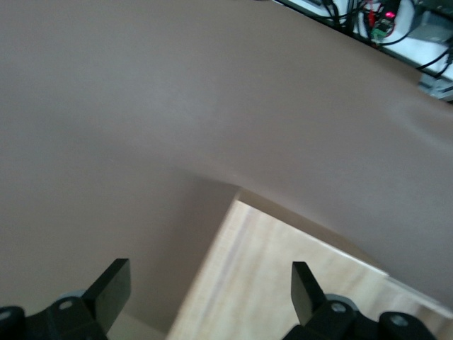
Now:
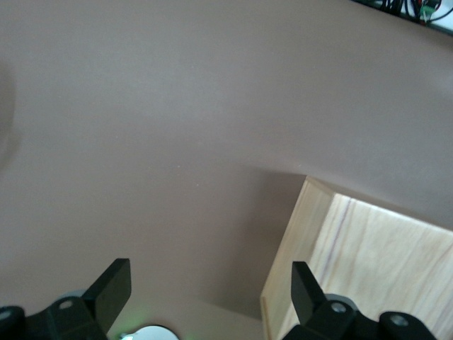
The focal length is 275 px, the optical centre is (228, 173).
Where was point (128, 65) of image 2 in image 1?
[76, 50]
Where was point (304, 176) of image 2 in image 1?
[238, 187]
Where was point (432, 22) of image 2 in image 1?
[384, 46]
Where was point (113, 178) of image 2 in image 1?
[44, 162]
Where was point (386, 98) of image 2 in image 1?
[332, 116]
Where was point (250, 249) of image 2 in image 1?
[173, 257]
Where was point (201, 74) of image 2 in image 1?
[146, 68]
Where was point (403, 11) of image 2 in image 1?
[355, 32]
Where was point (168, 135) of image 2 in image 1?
[106, 126]
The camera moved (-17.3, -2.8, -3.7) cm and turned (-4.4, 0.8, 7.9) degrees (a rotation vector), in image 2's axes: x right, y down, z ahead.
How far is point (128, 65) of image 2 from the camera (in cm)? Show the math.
In image 1: (76, 50)
Lens distortion: small
Corrected for the turn = (76, 50) rotated by (4.4, -0.8, -7.9) degrees = (48, 46)
Shift in x = 48 - 128 = -80 px
Pixels from centre = 48 - 228 = -180 px
Depth = (focal length * move right - pixels from centre * move ahead) / shift = (275 * (-17.3) - (-180) * (-3.7)) / (-80) = (-4757.5 - 666) / (-80) = -5423.5 / (-80) = 67.8 cm
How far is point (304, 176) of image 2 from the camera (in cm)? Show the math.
In image 1: (238, 187)
Lens distortion: small
Corrected for the turn = (238, 187) rotated by (4.4, -0.8, -7.9) degrees = (235, 165)
Shift in x = 235 - 304 = -69 px
Pixels from centre = 235 - 228 = 7 px
Depth = (focal length * move right - pixels from centre * move ahead) / shift = (275 * (-17.3) - 7 * (-3.7)) / (-69) = (-4757.5 - (-25.9)) / (-69) = -4731.6 / (-69) = 68.6 cm
